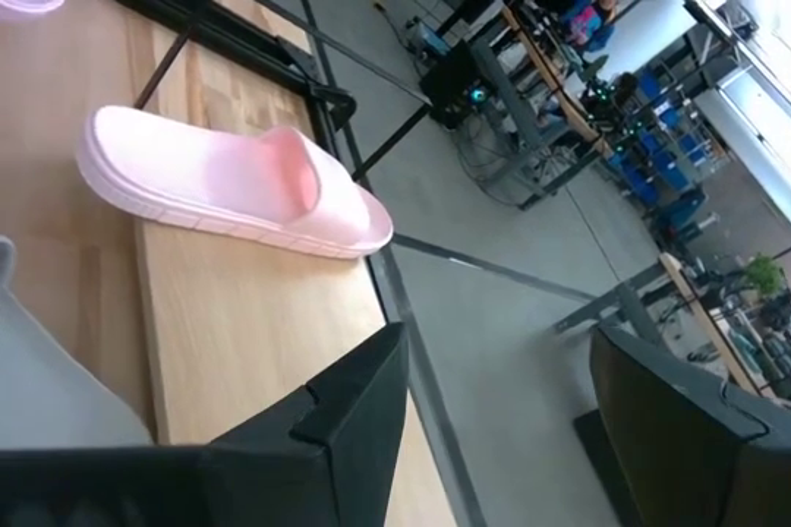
Work out how far the grey slide seen at (63, 412) is from the pink slide seen at (261, 189). Answer in millimeters. Roughly is fine. Format: JSON

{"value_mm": 192}

Need to know how long the pink slide seen at (261, 189) is before moving on. Answer in millimeters. Roughly is fine. Format: JSON

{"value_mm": 233}

what depth is the pink slide seen at (261, 189) at
Answer in millimeters. Roughly is fine. Format: JSON

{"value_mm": 371}

